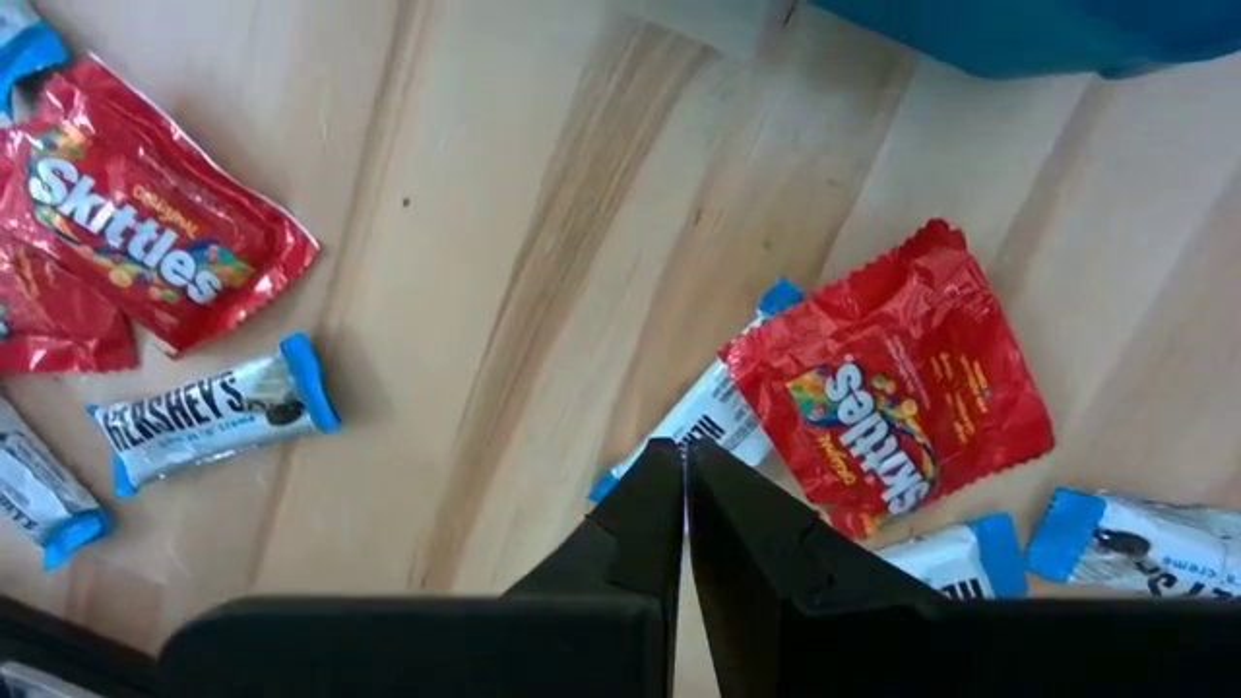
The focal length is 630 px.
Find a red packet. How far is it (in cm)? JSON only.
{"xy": [890, 380], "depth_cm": 17.5}
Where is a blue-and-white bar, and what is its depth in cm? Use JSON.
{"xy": [702, 419], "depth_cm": 18.9}
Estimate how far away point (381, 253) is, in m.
0.199
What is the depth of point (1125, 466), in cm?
19.0
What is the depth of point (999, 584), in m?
0.196
